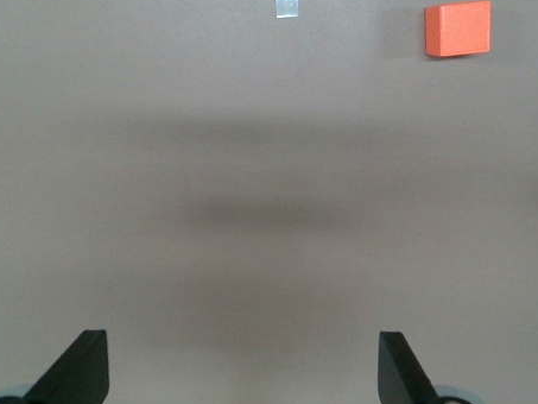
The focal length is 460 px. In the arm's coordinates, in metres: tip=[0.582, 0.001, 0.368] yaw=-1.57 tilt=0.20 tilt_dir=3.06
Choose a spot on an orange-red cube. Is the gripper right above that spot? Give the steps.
Orange-red cube: at (457, 26)
Going straight down, the gripper lands at: (269, 127)
Gap right in the picture ~ 0.188 m
Gap up in the picture ~ 0.108 m
Picture right, in the arm's axes = (cos(yaw), sin(yaw)) = (cos(-1.57), sin(-1.57)) = (0.001, -1.000)
Picture up, in the arm's axes = (-sin(yaw), cos(yaw)) = (1.000, 0.001)
Move = gap right * picture right + gap up * picture up = 0.188 * (0.001, -1.000) + 0.108 * (1.000, 0.001) = (0.108, -0.188) m
Target = tip + move = (0.582, 0.001) + (0.108, -0.188) = (0.690, -0.187) m
Distance to move = sqrt(0.108**2 + (-0.188)**2) = 0.217 m
Lined up (within 0.02 m)? 0.217 >= 0.02, so no
